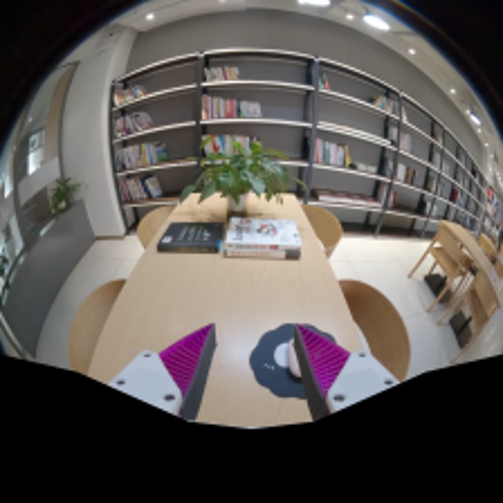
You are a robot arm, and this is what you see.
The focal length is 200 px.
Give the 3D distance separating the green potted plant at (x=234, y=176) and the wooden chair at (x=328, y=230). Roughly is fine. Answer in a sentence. I get 24in.
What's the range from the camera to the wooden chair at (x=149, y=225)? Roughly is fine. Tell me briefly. 39in from the camera.
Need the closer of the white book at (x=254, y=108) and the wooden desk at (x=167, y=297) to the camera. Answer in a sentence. The closer one is the wooden desk.
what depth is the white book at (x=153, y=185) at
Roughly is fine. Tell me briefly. Estimated at 81in.
